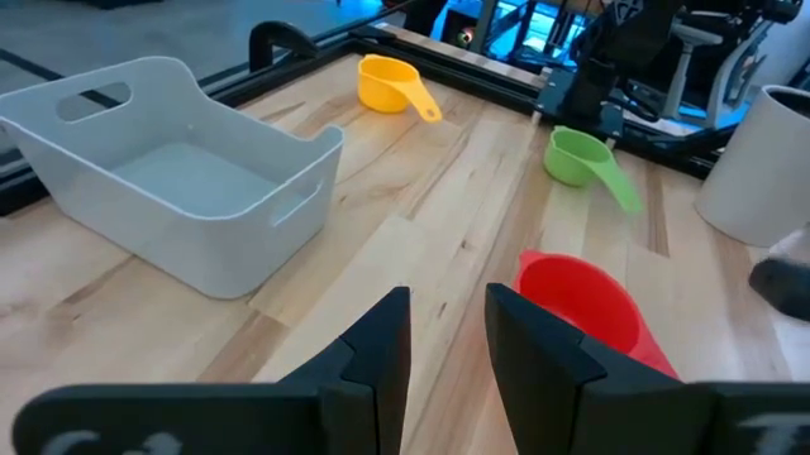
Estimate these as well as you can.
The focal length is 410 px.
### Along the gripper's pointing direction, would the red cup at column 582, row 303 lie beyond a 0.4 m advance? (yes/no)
No.

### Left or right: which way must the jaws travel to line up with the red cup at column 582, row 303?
right

